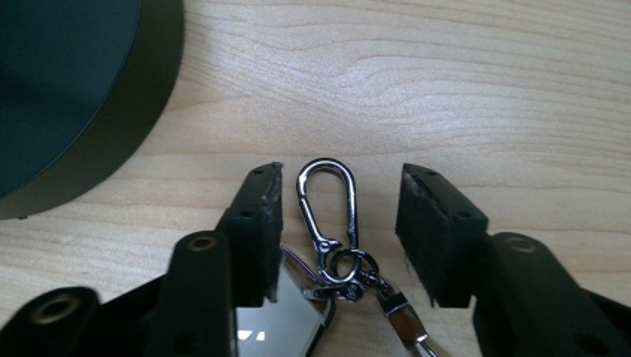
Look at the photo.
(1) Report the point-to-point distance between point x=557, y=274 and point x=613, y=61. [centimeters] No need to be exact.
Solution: Best guess: 12 cm.
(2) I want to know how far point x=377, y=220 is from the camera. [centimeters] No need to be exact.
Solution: I'd say 12 cm.
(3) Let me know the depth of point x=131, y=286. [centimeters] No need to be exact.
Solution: Depth: 12 cm.
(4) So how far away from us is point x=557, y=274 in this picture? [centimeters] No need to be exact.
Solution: 6 cm.
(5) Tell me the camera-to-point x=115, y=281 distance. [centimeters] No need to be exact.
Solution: I'd estimate 12 cm.
